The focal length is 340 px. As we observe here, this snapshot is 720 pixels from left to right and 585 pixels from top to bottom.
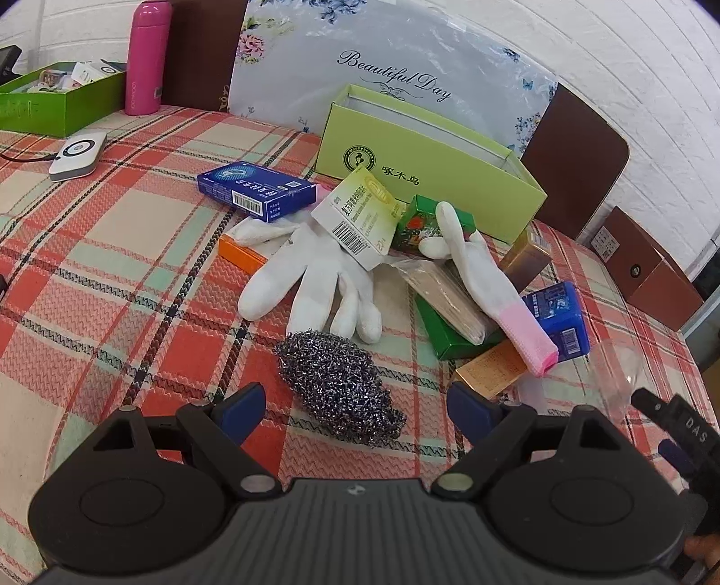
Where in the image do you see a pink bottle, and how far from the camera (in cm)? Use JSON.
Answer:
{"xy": [146, 56], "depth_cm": 31.5}

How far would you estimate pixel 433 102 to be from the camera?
42.2cm

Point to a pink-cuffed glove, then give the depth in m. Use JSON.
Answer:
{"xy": [491, 288], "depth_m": 0.235}

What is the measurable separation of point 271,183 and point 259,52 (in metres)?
0.298

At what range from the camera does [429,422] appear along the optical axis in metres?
0.202

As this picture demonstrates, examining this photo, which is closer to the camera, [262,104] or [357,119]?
[357,119]

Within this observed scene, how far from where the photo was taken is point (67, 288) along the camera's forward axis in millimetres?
172

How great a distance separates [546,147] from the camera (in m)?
0.445

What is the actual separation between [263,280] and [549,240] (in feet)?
1.528

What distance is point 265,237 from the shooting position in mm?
233

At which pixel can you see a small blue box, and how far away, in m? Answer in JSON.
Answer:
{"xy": [558, 320], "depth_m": 0.245}

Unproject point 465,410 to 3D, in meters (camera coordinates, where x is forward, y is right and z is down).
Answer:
(0.121, 0.043, 0.041)

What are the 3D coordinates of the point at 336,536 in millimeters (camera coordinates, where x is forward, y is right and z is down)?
(46, -3, 39)

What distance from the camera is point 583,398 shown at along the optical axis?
27.0cm

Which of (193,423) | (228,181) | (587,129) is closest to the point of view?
(193,423)

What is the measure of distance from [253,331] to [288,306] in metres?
0.034

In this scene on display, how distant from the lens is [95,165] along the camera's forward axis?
0.252 metres

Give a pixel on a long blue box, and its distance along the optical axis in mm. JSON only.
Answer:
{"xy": [257, 191], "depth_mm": 247}

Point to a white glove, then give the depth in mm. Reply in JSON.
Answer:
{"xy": [315, 275], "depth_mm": 233}

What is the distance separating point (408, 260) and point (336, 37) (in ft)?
1.196

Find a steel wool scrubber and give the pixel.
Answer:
[340, 387]

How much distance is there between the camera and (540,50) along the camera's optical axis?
0.347m

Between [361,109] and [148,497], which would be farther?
[361,109]
